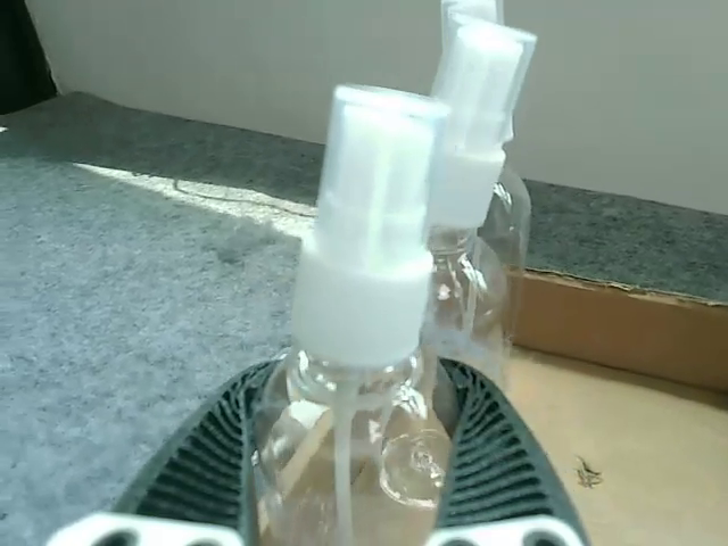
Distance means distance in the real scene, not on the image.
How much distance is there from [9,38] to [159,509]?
26.13 inches

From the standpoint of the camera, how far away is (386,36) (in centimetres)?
37.9

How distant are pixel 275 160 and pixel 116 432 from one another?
0.270 metres

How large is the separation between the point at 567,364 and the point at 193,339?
0.571 feet

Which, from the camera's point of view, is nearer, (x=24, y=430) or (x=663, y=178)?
(x=24, y=430)

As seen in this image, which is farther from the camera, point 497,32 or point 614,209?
point 614,209

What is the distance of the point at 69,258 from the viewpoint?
1.033 feet

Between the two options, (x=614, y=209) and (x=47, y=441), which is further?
(x=614, y=209)

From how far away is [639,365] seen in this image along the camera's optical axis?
0.705 feet

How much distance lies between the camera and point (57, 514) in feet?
0.584

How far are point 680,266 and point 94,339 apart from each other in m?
0.310

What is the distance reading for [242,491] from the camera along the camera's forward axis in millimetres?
87

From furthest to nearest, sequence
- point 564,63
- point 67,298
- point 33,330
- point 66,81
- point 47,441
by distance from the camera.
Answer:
point 66,81 > point 564,63 > point 67,298 > point 33,330 > point 47,441

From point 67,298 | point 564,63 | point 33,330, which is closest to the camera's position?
point 33,330

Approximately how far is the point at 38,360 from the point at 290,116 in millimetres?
296

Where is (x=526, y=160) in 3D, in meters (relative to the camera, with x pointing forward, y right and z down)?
(0.375, 0.109, -0.082)

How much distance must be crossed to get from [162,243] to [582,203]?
0.277 metres

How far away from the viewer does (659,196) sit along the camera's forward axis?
0.343m

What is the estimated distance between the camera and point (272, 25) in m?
0.421

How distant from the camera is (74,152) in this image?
45.5 cm

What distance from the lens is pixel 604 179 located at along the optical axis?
13.94 inches

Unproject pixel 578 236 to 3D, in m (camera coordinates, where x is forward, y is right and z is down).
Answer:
(0.314, 0.123, -0.023)

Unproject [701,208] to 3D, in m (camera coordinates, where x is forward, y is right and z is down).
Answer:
(0.334, 0.211, -0.042)
